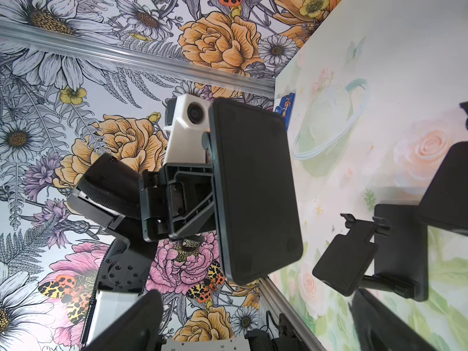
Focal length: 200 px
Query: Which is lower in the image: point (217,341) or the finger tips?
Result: Point (217,341).
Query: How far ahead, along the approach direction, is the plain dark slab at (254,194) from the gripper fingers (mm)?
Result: 56 mm.
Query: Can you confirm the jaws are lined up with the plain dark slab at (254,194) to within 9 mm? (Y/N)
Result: N.
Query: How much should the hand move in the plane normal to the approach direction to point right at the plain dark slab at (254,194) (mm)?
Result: Left 2 mm; up 20 mm.
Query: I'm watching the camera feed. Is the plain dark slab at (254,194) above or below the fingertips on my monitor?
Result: Above.
